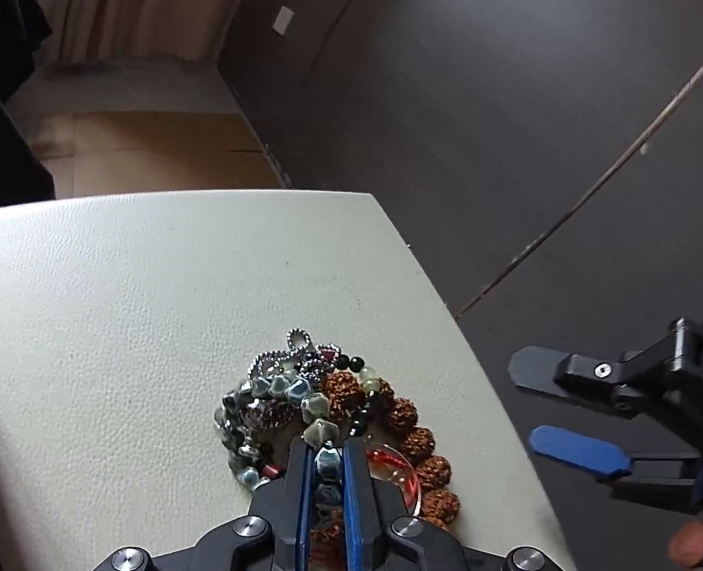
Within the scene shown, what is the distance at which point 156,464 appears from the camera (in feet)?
0.428

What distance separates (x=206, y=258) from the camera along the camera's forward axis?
8.17 inches

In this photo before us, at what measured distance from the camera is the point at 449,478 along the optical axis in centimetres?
17.4

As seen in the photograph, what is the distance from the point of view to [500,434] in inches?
8.91

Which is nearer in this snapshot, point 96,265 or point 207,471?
point 207,471

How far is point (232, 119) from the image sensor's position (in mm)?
1192

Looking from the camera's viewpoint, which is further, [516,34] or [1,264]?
[516,34]

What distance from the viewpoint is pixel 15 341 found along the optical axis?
126 mm

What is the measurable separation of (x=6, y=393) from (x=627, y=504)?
694 mm

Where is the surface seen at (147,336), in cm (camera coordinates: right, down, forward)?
(-9.3, 2.1, 16.3)

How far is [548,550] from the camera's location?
0.185m

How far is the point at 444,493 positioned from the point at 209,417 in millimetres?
114

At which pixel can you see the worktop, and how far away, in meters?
(143, 313), 0.169 meters

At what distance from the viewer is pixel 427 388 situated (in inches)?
8.78

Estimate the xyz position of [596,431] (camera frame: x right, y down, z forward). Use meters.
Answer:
(0.369, 0.198, 0.473)

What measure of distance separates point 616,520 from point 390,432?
1.763ft

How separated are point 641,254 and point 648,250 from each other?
0.51 inches

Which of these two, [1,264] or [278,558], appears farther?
[1,264]
